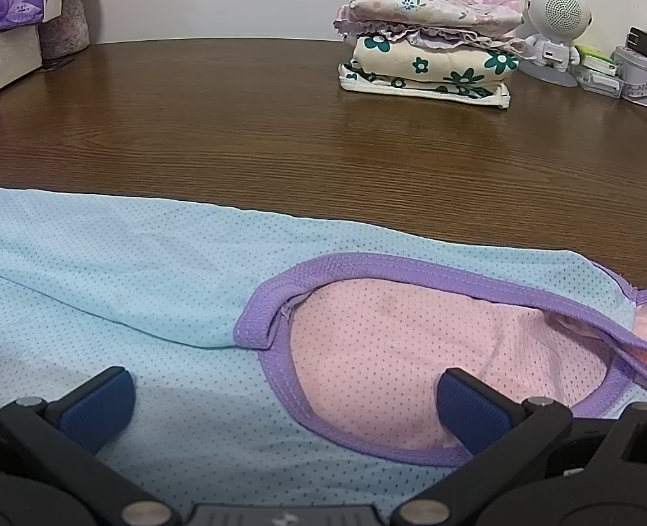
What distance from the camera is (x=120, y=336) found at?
166 mm

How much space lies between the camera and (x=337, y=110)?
1.215ft

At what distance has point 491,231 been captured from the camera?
9.62 inches

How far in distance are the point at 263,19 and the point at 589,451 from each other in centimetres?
64.2

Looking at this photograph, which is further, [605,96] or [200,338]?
[605,96]

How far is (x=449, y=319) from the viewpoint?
184mm

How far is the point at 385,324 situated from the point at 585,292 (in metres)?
0.095

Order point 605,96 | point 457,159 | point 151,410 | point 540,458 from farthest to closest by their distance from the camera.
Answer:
point 605,96
point 457,159
point 151,410
point 540,458

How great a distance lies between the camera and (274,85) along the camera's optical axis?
1.361 feet

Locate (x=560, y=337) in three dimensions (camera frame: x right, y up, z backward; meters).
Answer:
(0.098, -0.030, -0.178)

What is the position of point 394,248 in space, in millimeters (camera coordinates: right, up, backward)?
(31, 6, -211)

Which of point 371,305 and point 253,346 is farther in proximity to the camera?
point 371,305

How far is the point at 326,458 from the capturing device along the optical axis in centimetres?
13.0

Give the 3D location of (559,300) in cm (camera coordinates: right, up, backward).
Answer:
(9.8, -1.6, -18.1)

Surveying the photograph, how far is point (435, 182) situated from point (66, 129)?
28.8cm

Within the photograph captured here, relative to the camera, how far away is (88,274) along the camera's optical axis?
0.188 meters

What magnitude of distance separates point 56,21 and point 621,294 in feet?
2.213

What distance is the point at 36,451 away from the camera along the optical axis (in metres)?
0.064

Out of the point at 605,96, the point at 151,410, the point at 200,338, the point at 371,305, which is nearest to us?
the point at 151,410

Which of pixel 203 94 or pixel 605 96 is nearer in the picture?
pixel 203 94

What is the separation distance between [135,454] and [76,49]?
62.7cm

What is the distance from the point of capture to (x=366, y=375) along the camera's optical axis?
0.163 m

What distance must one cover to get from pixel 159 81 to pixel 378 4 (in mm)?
225
